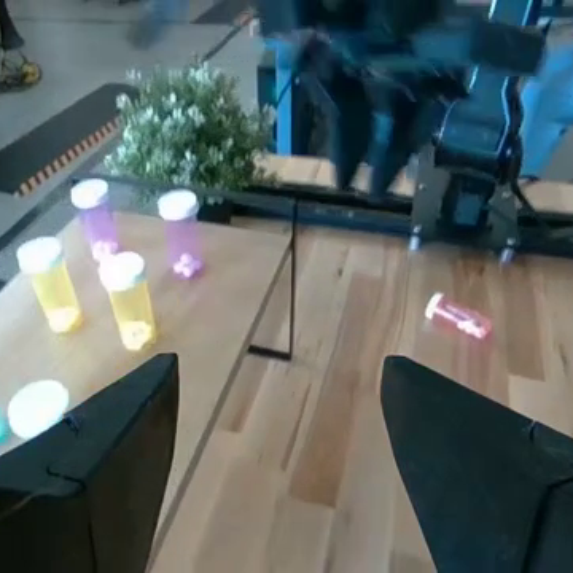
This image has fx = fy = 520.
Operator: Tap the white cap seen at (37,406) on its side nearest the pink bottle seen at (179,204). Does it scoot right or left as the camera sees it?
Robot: left
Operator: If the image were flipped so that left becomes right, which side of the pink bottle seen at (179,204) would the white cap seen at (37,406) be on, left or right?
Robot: right
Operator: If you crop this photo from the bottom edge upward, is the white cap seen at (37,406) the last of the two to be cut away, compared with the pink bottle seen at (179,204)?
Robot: no
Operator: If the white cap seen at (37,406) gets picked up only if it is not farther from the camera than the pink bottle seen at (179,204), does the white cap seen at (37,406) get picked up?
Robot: yes
